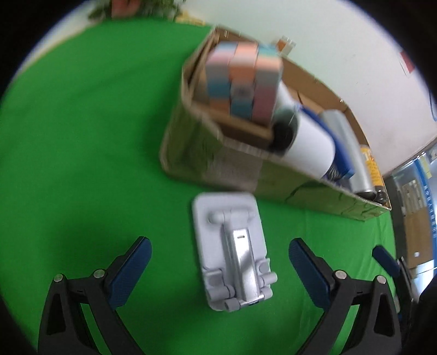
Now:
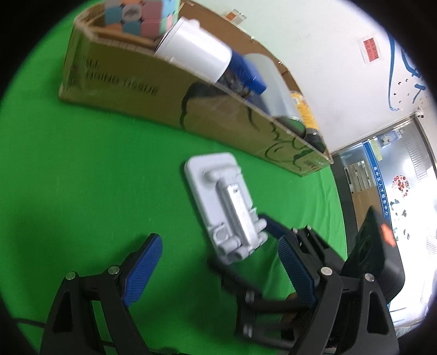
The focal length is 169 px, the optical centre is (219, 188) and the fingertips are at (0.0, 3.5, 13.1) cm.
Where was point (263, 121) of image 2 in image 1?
[348, 198]
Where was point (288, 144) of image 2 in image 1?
[360, 206]
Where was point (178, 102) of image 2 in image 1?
[289, 190]
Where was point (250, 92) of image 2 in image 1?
[343, 177]
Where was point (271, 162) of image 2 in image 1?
[343, 216]
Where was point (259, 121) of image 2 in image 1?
[344, 198]
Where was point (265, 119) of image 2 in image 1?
[350, 197]
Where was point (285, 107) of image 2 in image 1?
[363, 180]
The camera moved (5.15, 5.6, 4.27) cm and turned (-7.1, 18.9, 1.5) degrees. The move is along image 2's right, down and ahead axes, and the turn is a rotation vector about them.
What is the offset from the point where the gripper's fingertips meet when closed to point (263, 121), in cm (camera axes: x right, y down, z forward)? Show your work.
In image 1: (348, 198)
Lens distortion: too large to triangulate
Depth by eye ≈ 16.5 cm
Right of the camera ≈ 4.7 cm
Down from the camera ≈ -7.2 cm
Offset = (right, down, depth) − fingertips = (4.7, -7.2, 16.5) − (0.0, 3.5, 13.1) = (4.7, -10.7, 3.4) cm
Between the fingers? no
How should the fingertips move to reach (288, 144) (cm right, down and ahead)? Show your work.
In image 1: (360, 206)
Lens distortion: too large to triangulate
Depth by eye ≈ 21.3 cm
Right of the camera ≈ 9.6 cm
Down from the camera ≈ -6.1 cm
Offset = (right, down, depth) − fingertips = (9.6, -6.1, 21.3) − (0.0, 3.5, 13.1) = (9.6, -9.6, 8.2) cm
Between the fingers? no
